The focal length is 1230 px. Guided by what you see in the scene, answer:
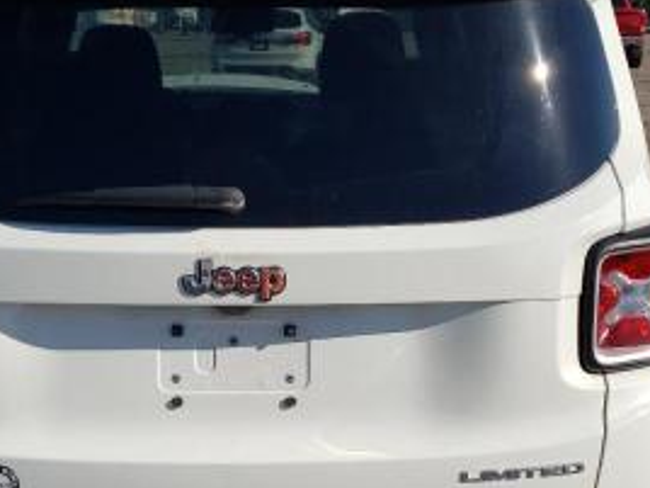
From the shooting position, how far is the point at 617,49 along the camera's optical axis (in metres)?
2.60

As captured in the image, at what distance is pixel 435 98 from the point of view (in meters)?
2.43

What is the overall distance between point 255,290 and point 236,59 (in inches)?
26.2

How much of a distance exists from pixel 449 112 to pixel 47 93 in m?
0.78

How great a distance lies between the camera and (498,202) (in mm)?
2351

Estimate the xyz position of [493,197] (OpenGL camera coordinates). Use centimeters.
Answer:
(32, 9, -235)

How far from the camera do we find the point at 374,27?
2.48m

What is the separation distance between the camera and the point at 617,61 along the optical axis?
8.40ft

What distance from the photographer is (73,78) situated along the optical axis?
2.41m

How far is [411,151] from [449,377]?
436mm

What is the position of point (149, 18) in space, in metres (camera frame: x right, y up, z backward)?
(-0.35, 0.45, -2.47)

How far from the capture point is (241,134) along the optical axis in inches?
93.1

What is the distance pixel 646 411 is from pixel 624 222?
0.37 meters

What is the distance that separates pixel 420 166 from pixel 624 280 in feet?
1.50

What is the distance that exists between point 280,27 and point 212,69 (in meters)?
0.20

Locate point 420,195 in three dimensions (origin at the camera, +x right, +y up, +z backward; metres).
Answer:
(0.18, 0.09, -2.33)

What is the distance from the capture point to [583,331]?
238 centimetres

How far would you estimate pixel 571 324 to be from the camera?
236 cm
